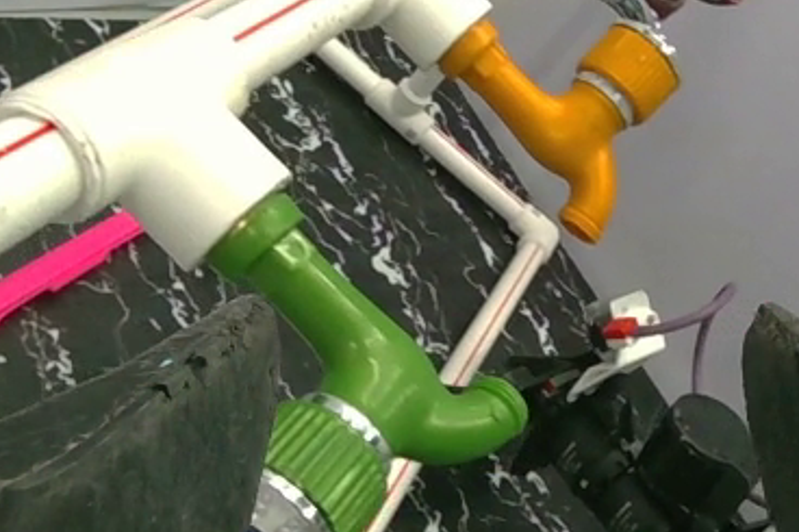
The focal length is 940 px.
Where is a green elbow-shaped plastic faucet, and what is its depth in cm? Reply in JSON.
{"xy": [381, 413], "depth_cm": 23.7}
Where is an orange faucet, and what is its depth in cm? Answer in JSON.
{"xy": [567, 124], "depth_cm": 37.5}
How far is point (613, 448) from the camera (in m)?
0.639
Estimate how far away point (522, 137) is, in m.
0.378
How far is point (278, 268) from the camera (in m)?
0.241
